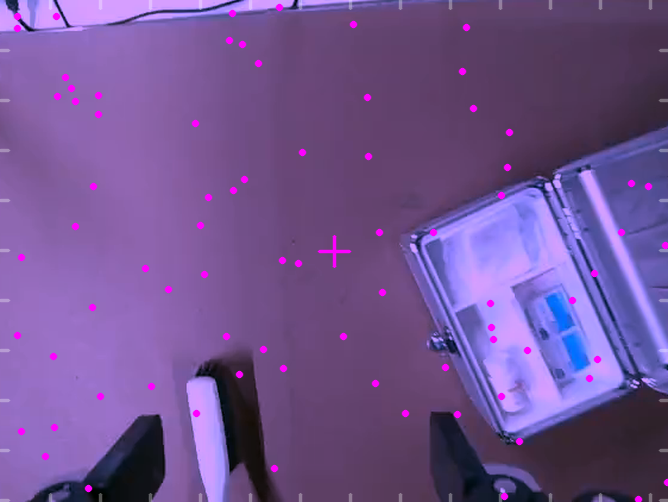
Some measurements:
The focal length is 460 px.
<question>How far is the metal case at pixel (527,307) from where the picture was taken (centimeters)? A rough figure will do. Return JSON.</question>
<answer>{"value_cm": 51}</answer>
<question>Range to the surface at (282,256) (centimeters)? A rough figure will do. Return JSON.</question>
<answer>{"value_cm": 61}</answer>
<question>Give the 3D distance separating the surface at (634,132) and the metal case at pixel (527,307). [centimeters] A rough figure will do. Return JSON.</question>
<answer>{"value_cm": 29}</answer>
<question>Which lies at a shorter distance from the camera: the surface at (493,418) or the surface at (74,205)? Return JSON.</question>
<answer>{"value": "surface at (493,418)"}</answer>
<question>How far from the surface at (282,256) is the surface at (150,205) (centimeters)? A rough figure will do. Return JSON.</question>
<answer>{"value_cm": 19}</answer>
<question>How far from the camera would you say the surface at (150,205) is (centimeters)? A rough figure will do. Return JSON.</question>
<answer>{"value_cm": 61}</answer>
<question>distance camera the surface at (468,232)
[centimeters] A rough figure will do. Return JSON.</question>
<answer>{"value_cm": 49}</answer>
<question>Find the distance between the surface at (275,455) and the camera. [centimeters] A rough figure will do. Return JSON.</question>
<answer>{"value_cm": 62}</answer>
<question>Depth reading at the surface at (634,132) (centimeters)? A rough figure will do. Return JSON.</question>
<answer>{"value_cm": 60}</answer>
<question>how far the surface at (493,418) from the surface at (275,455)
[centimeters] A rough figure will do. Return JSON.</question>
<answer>{"value_cm": 30}</answer>
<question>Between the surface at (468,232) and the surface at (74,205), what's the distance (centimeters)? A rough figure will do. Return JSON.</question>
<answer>{"value_cm": 51}</answer>
